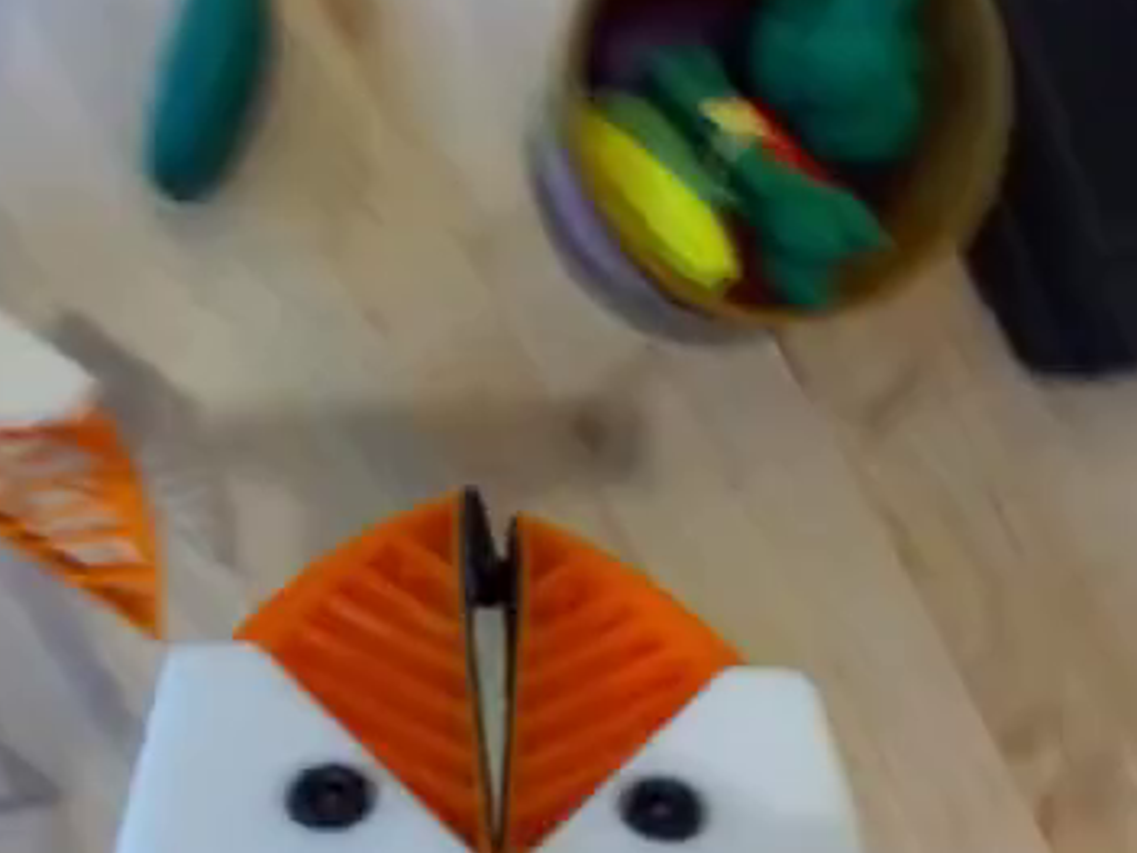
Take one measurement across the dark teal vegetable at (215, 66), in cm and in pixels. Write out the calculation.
Real size ≈ 3.4 cm
Opposite edges: (159, 51), (262, 80)
Apparent size = √((262 − 159)² + (80 − 51)²) = 107 px
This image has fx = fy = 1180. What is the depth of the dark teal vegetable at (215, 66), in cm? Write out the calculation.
Depth = focal length × real size / apparent size = 1180 × 3.4 / 107 = 37.5 cm
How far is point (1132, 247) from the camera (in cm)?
41.0
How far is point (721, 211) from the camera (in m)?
0.348
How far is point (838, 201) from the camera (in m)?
0.342
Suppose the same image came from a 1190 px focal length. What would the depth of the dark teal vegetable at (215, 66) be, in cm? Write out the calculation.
Depth = focal length × real size / apparent size = 1190 × 3.4 / 107 = 37.8 cm
